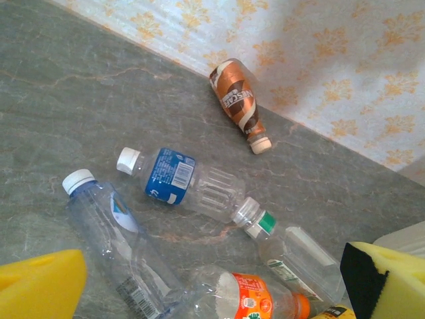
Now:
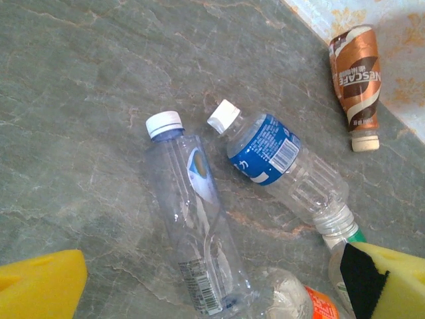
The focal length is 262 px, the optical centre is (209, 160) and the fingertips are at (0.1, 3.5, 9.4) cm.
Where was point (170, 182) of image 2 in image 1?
[98, 227]
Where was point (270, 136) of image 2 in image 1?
[166, 164]
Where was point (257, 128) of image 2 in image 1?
[154, 161]
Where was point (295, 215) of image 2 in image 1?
[218, 220]
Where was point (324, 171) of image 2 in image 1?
[220, 176]
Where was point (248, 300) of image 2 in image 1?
[183, 299]
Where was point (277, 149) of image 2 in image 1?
[174, 172]
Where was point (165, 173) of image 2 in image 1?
[93, 221]
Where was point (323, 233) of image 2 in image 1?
[242, 226]
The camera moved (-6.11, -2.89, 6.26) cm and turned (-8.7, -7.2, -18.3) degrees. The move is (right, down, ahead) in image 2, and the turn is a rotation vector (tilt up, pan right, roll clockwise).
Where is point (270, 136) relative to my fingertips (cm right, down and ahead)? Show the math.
In image 1: (166, 164)
Lens distortion: small
Corrected for the turn = (166, 164) rotated by (8.7, 7.2, 18.3) degrees = (206, 116)
Parallax in x = 206 - 270 = -64 px
Pixels from centre = 206 - 209 = -3 px
Depth = (focal length * move right - pixels from centre * move ahead) / parallax = (262 * (-6.11) - (-3) * 6.26) / (-64) = (-1600.82 - (-18.78)) / (-64) = -1582.04 / (-64) = 24.7 cm
Right of the camera = (x - centre x) * depth / focal length = (270 - 209) * 24.7 / 262 = 5.8 cm
Down from the camera = (y - centre y) * depth / focal length = (136 - 160) * 24.7 / 262 = -2.3 cm
Offset = (right, down, depth) - fingertips = (5.8, -2.3, 24.7) - (0.1, 3.5, 9.4) = (5.7, -5.8, 15.3) cm
Is that point where the fingertips would close? no
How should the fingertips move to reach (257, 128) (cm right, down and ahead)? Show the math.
In image 1: (154, 161)
Lens distortion: small
Corrected for the turn = (154, 161) rotated by (8.7, 7.2, 18.3) degrees = (195, 110)
Parallax in x = 195 - 257 = -62 px
Pixels from centre = 195 - 209 = -14 px
Depth = (focal length * move right - pixels from centre * move ahead) / parallax = (262 * (-6.11) - (-14) * 6.26) / (-62) = (-1600.82 - (-87.64)) / (-62) = -1513.18 / (-62) = 24.4 cm
Right of the camera = (x - centre x) * depth / focal length = (257 - 209) * 24.4 / 262 = 4.5 cm
Down from the camera = (y - centre y) * depth / focal length = (128 - 160) * 24.4 / 262 = -3.0 cm
Offset = (right, down, depth) - fingertips = (4.5, -3.0, 24.4) - (0.1, 3.5, 9.4) = (4.4, -6.5, 15.0) cm
Is that point where the fingertips would close? no
